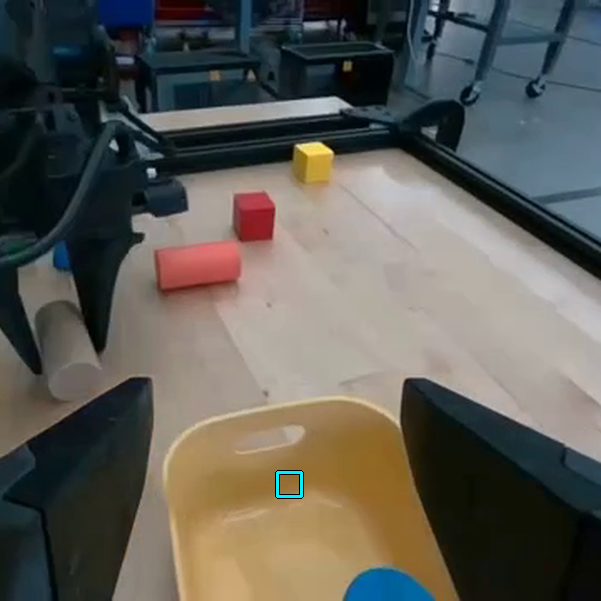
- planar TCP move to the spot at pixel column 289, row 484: Right: 1.9cm; down: 11.7cm.
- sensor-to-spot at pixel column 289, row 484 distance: 25.8cm.
